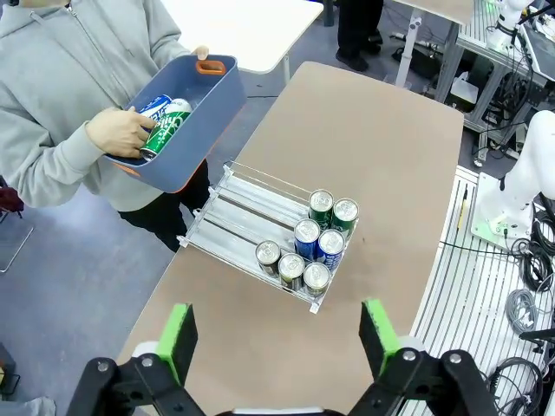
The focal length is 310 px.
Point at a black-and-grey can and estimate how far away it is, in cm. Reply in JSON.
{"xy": [269, 251], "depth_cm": 61.8}
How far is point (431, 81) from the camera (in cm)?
212.8
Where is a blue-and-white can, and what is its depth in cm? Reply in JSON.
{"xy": [330, 247], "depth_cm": 59.1}
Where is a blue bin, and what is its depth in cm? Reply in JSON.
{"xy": [187, 71], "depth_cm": 64.4}
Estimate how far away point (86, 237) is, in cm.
180.8
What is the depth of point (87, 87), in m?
0.502
